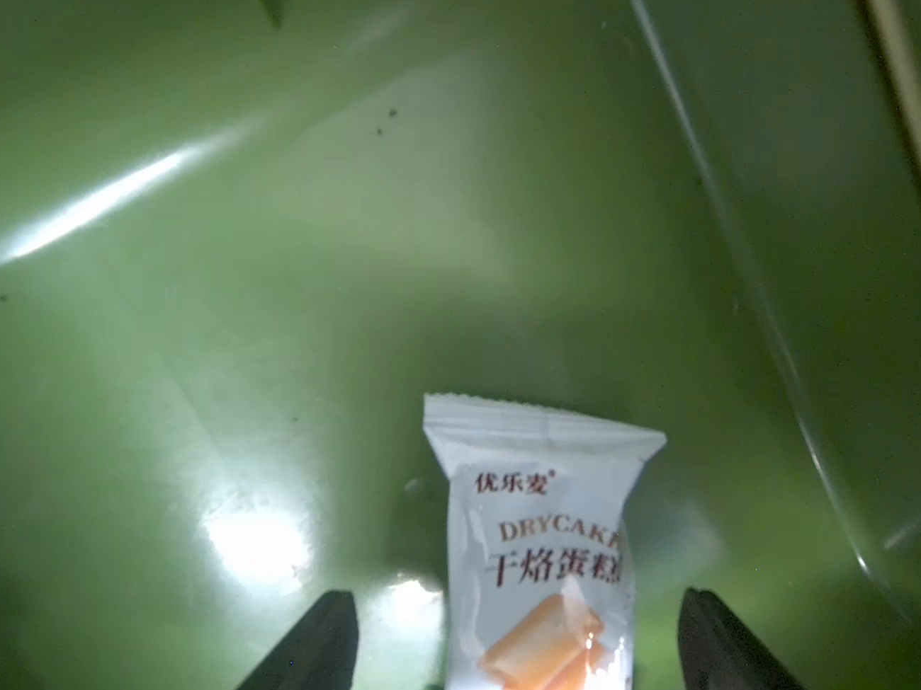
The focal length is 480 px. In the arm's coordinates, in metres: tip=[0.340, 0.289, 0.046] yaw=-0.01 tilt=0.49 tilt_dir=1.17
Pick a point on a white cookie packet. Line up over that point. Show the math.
White cookie packet: pixel (540, 572)
Going straight down, the gripper lands at: (515, 603)
Gap right in the picture ≈ 0.005 m
Gap up in the picture ≈ 0.005 m
Picture right, in the arm's axes = (cos(yaw), sin(yaw)) = (cos(-0.01), sin(-0.01)) = (1.000, -0.010)
Picture up, in the arm's axes = (-sin(yaw), cos(yaw)) = (0.010, 1.000)
Move = gap right × picture right + gap up × picture up = 0.005 × (1.000, -0.010) + 0.005 × (0.010, 1.000) = (0.005, 0.005) m
New position = tip + move = (0.340, 0.289) + (0.005, 0.005) = (0.345, 0.294) m
Distance to move = √(0.005² + 0.005²) = 0.007 m
Lined up already (within 0.02 m)? 0.007 < 0.02, so yes
